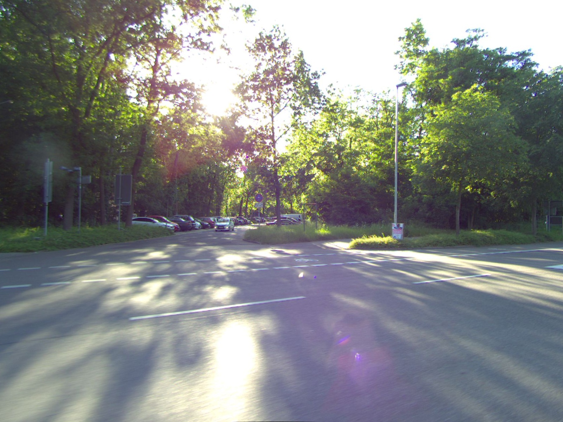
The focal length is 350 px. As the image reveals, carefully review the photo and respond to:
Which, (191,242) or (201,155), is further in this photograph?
(201,155)

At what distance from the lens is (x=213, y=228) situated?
134 ft

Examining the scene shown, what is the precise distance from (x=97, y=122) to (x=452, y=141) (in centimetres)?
1987

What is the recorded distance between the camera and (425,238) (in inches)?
756

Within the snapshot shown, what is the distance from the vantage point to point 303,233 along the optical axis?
22.2 metres

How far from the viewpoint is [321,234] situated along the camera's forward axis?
2278cm

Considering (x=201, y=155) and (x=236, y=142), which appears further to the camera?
(x=201, y=155)

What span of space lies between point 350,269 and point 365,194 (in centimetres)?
2591

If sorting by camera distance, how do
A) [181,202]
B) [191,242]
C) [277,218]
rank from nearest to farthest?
[191,242], [277,218], [181,202]

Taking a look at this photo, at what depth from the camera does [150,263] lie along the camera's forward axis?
1014 centimetres

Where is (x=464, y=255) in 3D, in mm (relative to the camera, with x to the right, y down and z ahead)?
(6905, 1620, 13136)

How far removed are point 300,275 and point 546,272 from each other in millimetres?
6629

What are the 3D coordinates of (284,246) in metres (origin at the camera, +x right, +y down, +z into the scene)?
(0.12, 1.70, 17.15)

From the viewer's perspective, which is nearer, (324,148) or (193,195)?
(324,148)

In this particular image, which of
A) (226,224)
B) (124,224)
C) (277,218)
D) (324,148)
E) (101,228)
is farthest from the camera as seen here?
(324,148)

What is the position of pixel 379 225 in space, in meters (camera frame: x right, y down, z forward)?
(7.83, 1.09, 27.69)

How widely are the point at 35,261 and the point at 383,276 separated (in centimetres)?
1007

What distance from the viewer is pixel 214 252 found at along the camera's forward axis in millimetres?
13599

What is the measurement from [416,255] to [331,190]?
72.2 feet

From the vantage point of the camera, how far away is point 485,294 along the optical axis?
6.56 m

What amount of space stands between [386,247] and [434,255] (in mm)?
4402

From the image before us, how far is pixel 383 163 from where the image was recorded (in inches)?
1651

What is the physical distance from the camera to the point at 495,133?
20503 millimetres
